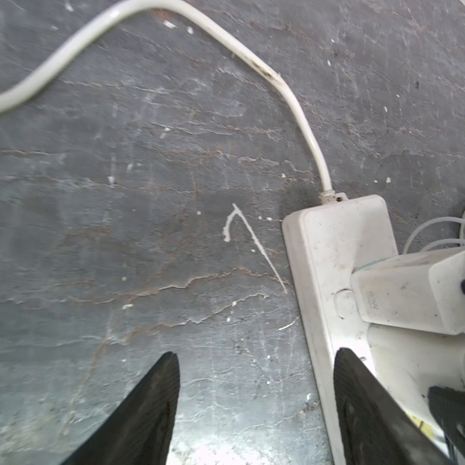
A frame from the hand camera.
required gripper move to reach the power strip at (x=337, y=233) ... 5.6 cm right, 0.0 cm up, 9.3 cm forward
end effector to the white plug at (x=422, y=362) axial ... 3.0 cm
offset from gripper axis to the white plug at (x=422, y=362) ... 8.9 cm right, 3.8 cm down
